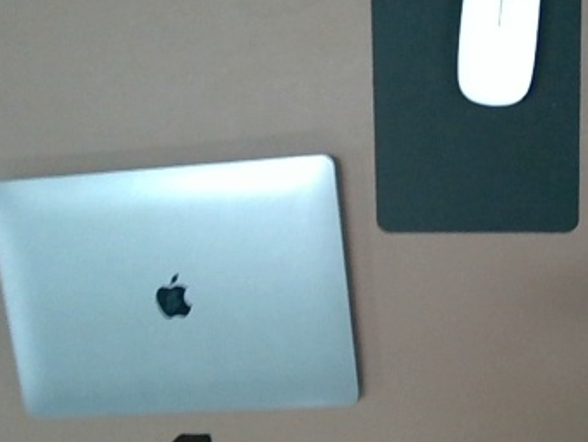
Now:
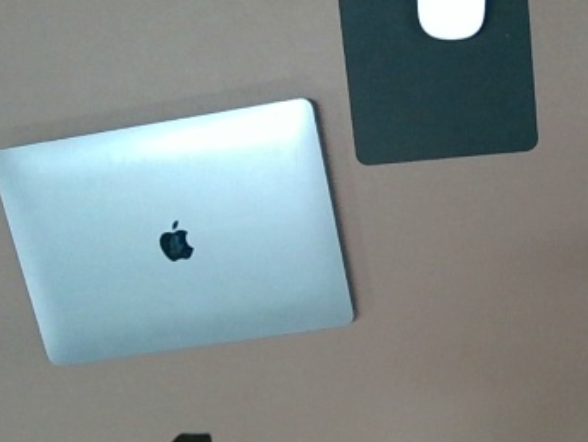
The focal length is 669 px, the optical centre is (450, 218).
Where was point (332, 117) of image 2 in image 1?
[355, 178]
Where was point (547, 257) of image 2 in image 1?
[578, 350]
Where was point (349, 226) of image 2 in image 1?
[363, 297]
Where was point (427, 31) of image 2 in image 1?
[466, 94]
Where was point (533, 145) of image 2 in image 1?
[573, 226]
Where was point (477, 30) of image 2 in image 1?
[521, 96]
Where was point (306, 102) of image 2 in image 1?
[328, 159]
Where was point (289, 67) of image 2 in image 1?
[313, 120]
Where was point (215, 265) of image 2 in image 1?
[214, 327]
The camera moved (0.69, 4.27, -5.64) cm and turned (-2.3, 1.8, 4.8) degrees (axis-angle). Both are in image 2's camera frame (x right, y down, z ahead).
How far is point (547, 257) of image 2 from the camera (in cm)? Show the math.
In image 1: (578, 350)
Lens distortion: small
Without the rotation = (578, 350) rotated by (2.3, -1.8, -4.8) degrees = (565, 312)
Shift in y = 312 - 257 = 55 px
Pixels from centre = 312 - 218 = 94 px
Depth = (focal length * move down - pixels from centre * move ahead) / shift = (669 * 4.27 - 94 * (-5.64)) / 55 = (2856.63 - (-530.16)) / 55 = 3386.79 / 55 = 61.6 cm
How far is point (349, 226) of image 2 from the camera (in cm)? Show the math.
In image 1: (363, 297)
Lens distortion: small
Without the rotation = (363, 297) rotated by (2.3, -1.8, -4.8) degrees = (348, 278)
Shift in y = 278 - 226 = 52 px
Pixels from centre = 278 - 218 = 60 px
Depth = (focal length * move down - pixels from centre * move ahead) / shift = (669 * 4.27 - 60 * (-5.64)) / 52 = (2856.63 - (-338.4)) / 52 = 3195.03 / 52 = 61.4 cm
